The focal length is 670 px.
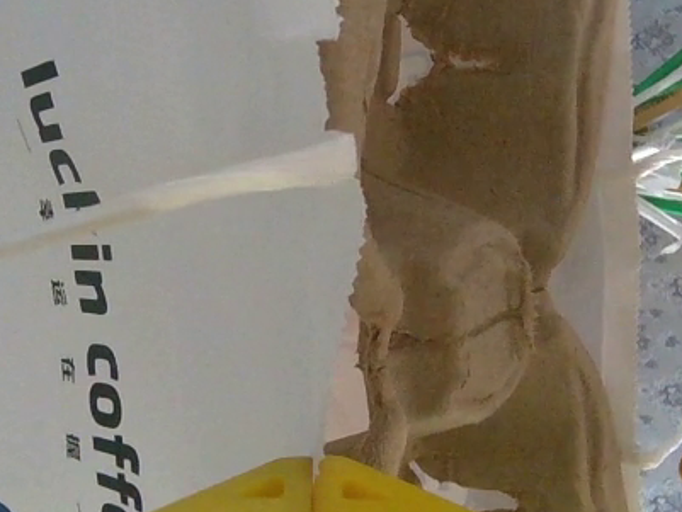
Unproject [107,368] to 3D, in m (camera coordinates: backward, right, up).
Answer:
(-0.127, -0.045, -0.022)

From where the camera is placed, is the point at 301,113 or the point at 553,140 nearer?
the point at 301,113

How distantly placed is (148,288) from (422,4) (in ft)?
0.354

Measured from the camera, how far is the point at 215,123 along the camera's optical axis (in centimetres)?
10.1

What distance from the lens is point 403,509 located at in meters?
0.074

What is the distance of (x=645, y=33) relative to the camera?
0.803 metres

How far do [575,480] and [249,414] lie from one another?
0.318 ft

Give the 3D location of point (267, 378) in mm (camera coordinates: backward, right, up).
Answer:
(-102, -11, -19)

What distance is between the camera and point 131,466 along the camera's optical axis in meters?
0.126

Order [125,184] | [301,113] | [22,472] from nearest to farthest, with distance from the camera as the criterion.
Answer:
[301,113], [125,184], [22,472]

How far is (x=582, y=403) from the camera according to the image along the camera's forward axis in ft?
0.545

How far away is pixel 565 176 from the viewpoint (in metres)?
0.160

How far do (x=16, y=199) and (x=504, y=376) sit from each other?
11.4 cm

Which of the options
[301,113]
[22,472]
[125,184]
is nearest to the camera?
[301,113]

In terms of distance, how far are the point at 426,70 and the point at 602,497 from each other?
11.5 cm

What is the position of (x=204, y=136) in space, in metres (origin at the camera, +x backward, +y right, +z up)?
(-0.103, -0.021, 0.019)

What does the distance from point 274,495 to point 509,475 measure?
106 mm

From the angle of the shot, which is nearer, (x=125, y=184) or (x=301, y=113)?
(x=301, y=113)

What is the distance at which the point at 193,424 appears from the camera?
0.113 m

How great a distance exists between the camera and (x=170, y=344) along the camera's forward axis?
11.5cm

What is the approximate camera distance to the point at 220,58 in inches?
3.90

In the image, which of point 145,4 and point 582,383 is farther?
point 582,383

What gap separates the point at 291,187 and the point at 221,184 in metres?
0.010
